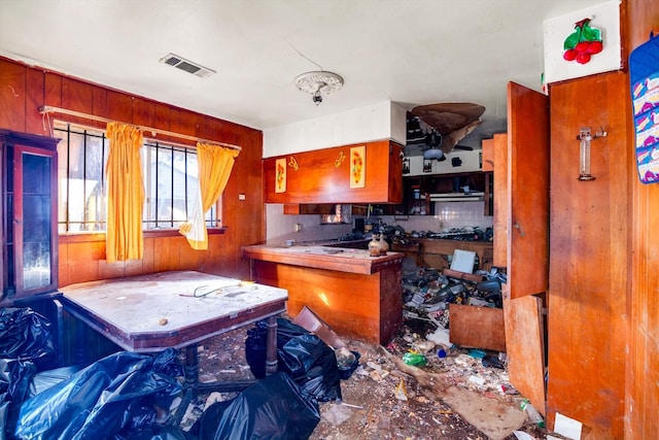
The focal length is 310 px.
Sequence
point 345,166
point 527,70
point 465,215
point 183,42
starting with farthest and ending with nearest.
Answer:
point 465,215
point 345,166
point 527,70
point 183,42

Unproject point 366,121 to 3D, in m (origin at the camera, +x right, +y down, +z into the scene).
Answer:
(0.40, -1.09, 3.44)

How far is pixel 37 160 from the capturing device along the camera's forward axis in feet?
7.73

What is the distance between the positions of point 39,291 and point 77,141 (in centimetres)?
135

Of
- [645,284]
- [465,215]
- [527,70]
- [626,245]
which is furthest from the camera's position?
[465,215]

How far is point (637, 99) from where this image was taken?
1.32m

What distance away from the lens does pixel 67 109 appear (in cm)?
268

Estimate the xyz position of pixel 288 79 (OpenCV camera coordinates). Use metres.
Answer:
(-0.36, -1.25, 2.79)

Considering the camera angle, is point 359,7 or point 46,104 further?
point 46,104

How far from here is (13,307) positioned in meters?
2.16

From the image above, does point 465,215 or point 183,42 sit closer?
point 183,42

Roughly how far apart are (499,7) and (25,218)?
136 inches

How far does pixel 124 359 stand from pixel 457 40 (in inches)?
109

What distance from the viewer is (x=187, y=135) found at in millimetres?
3537

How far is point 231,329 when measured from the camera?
2102 mm

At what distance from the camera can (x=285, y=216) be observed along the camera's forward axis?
15.6ft

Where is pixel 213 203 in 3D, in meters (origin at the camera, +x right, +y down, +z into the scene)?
(-1.35, -0.19, 3.64)

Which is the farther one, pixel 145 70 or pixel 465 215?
pixel 465 215

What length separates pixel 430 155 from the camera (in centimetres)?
457

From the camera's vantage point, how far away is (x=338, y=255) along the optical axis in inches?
136

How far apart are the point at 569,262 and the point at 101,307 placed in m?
3.01

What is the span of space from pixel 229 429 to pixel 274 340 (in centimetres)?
70

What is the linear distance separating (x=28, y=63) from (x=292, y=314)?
3423mm
